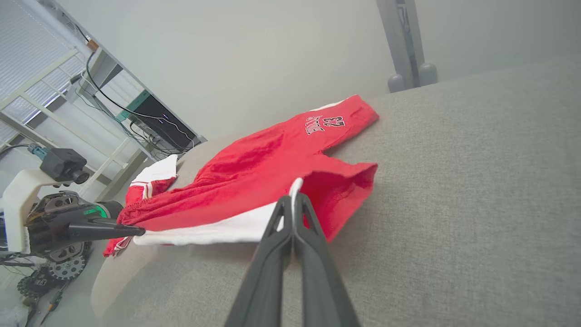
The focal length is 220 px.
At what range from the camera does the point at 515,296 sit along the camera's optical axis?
0.426 ft

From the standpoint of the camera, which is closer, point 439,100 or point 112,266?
point 439,100

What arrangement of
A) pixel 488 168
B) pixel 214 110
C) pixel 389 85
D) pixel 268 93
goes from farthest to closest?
1. pixel 214 110
2. pixel 268 93
3. pixel 389 85
4. pixel 488 168

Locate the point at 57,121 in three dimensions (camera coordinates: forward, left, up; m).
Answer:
(1.752, 1.886, 0.324)

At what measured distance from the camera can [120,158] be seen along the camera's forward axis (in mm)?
2104

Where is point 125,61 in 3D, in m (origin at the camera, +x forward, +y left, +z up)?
(0.905, 0.673, 0.411)

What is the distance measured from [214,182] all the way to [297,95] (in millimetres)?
492

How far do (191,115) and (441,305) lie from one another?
1.094m

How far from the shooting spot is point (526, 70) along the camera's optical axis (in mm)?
262

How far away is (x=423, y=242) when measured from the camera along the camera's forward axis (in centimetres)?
17.8

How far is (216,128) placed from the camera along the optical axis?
1.048 m

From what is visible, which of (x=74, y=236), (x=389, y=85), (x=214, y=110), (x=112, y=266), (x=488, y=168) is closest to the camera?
(x=488, y=168)

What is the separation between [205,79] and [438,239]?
0.862 metres

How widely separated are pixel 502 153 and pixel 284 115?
0.678 metres

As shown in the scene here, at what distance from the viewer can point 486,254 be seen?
0.499ft

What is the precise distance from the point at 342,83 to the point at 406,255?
559 mm

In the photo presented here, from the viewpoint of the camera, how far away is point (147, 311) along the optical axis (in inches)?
11.69

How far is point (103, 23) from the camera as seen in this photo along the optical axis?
0.783 meters

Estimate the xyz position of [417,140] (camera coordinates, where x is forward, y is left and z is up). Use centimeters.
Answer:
(25.9, -15.1, 2.5)

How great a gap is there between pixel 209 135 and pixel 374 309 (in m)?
1.069

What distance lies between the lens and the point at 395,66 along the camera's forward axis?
561 millimetres

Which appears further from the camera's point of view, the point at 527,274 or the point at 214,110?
the point at 214,110

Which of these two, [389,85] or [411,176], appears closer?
[411,176]
